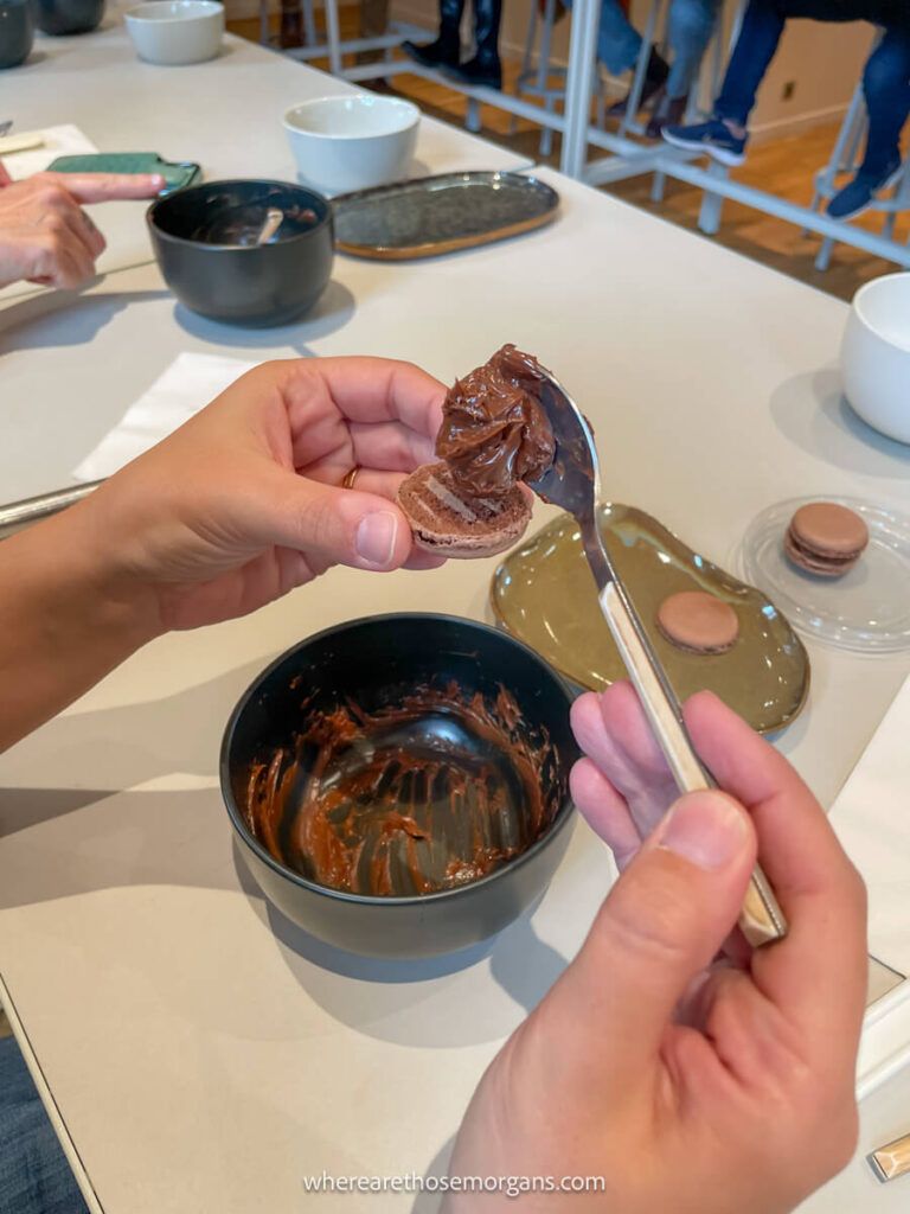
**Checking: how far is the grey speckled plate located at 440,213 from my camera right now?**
approximately 0.723 m

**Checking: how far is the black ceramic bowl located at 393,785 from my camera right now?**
approximately 0.410 m

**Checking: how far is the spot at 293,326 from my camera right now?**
approximately 0.633 m

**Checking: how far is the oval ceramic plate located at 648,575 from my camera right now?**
approximately 0.463 m

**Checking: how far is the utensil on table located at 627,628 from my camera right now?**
approximately 0.341 m

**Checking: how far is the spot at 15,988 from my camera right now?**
approximately 0.350 m

